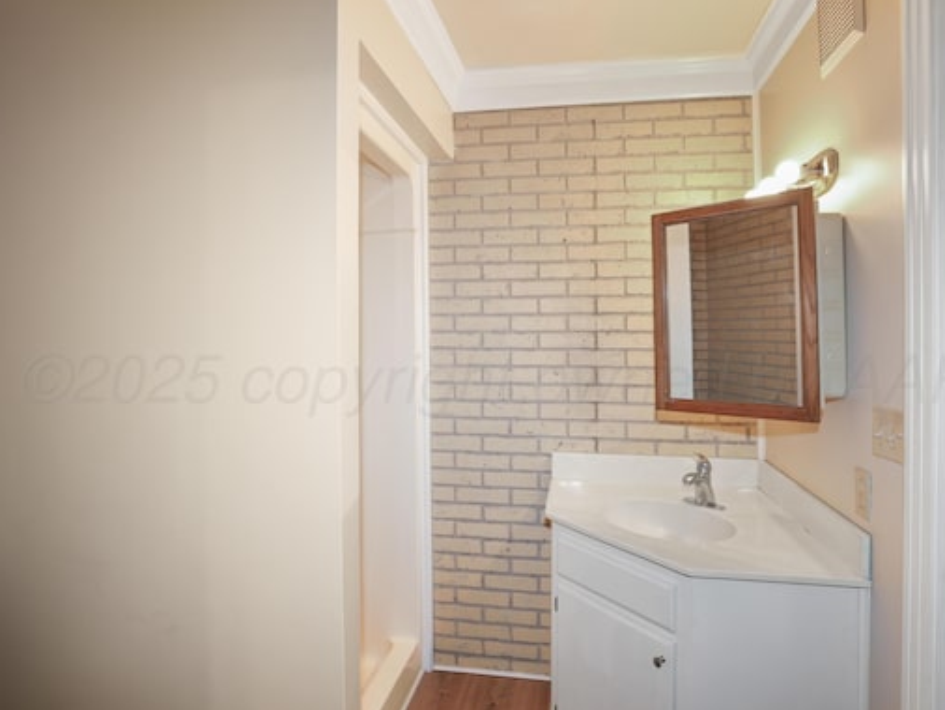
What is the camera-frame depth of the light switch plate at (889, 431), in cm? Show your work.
Opposite edges: (888, 407), (888, 461)
Actual size parallel to the image plane ≈ 13.3 cm
Size in pixels = 461 − 407 = 54 px
Focal length ≈ 540 px
Distance = focal length × actual size / size in pixels = 540 × 13.3 / 54 = 133.0 cm
